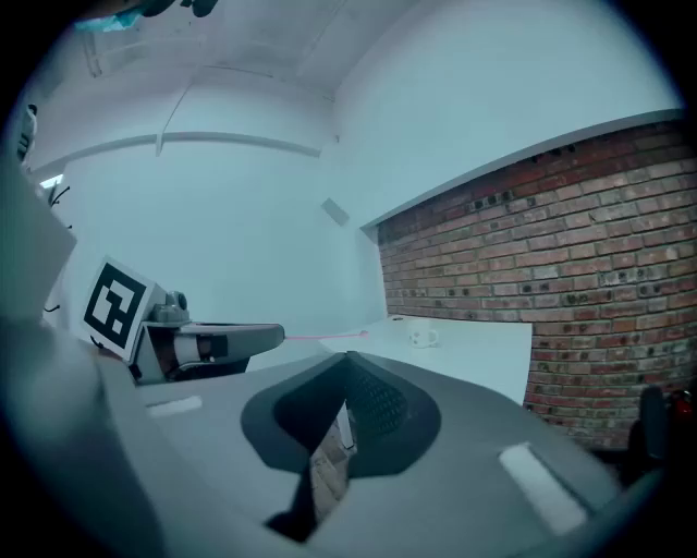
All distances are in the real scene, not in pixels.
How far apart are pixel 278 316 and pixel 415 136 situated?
127.4 centimetres

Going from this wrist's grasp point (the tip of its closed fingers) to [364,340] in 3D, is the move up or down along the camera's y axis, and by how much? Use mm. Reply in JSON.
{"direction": "down", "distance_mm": 247}

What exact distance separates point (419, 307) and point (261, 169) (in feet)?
4.644

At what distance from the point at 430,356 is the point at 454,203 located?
2.441 feet

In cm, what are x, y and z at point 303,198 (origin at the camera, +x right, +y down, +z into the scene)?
(-33.3, -56.5, 110.3)

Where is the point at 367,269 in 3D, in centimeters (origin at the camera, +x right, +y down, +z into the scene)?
(13.0, -5.1, 116.7)

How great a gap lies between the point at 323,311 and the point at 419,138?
1158 mm

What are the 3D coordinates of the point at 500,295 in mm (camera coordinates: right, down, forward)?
(679, 85, 584)

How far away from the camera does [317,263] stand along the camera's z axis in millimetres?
1099

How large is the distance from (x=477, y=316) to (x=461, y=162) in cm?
71.0

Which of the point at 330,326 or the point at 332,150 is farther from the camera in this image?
the point at 332,150

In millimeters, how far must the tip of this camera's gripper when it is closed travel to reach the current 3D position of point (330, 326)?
1041

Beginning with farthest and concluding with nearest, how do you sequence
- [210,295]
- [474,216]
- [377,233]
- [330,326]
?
[377,233] → [330,326] → [210,295] → [474,216]

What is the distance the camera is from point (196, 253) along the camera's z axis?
73.0 centimetres

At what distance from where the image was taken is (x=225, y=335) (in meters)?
0.126

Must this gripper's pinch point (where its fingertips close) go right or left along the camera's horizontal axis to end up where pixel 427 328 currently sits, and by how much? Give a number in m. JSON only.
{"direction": "right", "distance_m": 0.288}

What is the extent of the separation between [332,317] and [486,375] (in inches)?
36.56

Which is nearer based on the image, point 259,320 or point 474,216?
point 474,216

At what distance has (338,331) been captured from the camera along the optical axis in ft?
3.680

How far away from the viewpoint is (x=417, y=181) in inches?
28.67

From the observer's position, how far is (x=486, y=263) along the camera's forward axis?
2.079 ft

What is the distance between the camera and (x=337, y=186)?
3.950ft

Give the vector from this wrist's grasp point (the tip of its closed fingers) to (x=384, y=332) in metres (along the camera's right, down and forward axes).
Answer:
(0.189, 0.233, 0.697)

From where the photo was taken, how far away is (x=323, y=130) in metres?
1.206

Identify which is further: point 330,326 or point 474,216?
point 330,326

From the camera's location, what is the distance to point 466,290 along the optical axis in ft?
2.367

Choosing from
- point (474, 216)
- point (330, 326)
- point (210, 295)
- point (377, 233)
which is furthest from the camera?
point (377, 233)
